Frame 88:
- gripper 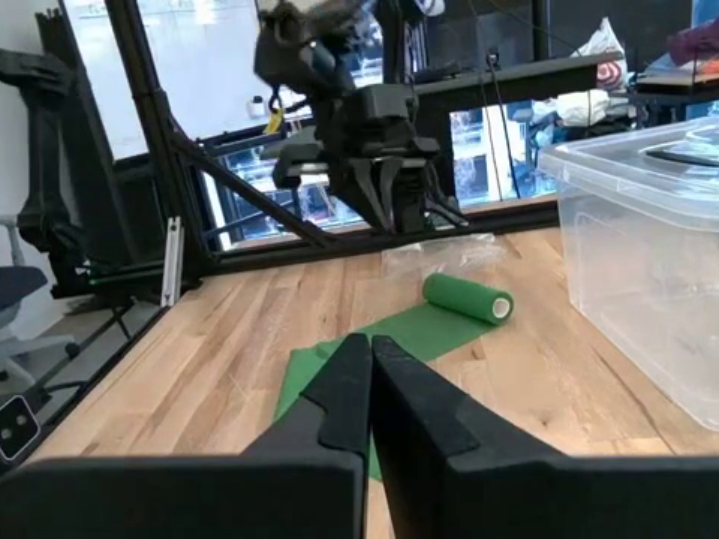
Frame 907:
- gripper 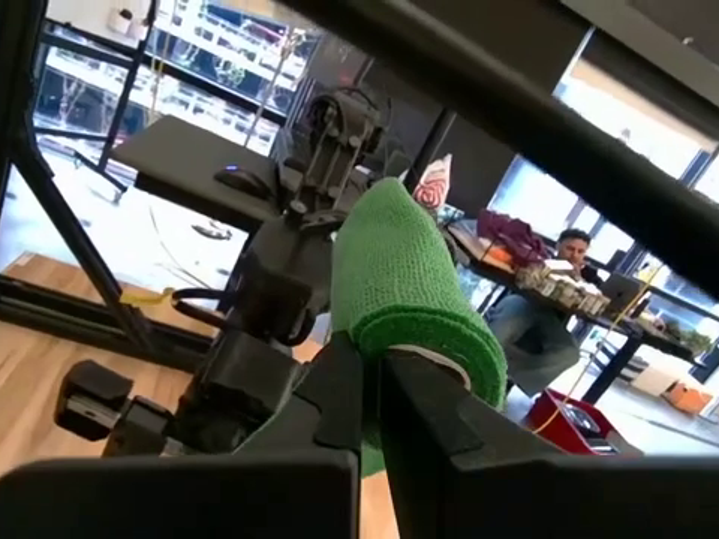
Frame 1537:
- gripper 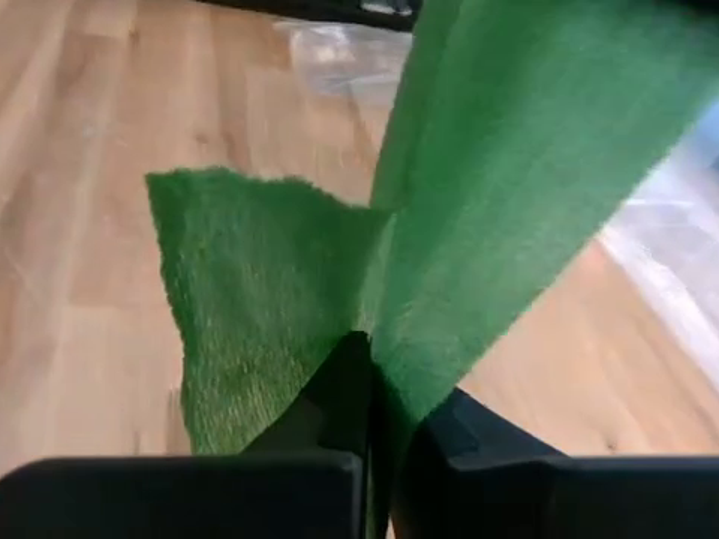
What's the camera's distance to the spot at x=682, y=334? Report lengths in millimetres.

Around 296 mm

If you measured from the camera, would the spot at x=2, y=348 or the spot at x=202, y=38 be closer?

The spot at x=2, y=348

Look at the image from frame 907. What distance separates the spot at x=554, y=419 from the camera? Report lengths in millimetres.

Around 2675 mm

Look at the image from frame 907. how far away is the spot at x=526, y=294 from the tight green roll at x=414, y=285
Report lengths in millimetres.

Around 2383 mm

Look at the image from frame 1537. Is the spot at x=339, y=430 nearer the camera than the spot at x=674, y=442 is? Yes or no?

Yes

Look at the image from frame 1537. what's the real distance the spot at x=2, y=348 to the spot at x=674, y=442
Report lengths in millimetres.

Around 303 mm

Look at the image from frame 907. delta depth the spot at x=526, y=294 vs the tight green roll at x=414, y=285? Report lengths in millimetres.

Around 2250 mm

